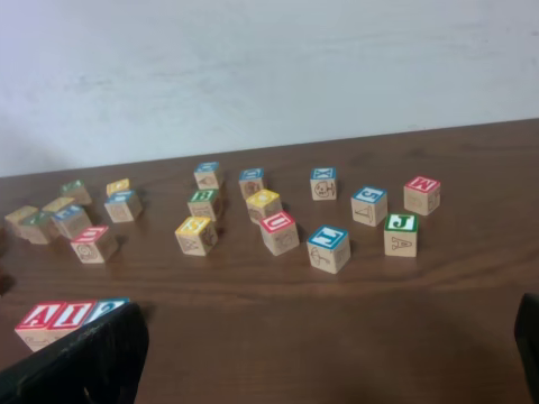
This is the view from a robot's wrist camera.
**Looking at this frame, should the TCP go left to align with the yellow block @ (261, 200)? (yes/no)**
Yes.

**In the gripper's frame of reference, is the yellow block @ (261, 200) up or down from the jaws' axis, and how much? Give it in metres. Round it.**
0.10 down

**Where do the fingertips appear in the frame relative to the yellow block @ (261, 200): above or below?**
Below.

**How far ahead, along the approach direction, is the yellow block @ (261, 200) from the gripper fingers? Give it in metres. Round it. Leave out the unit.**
0.31

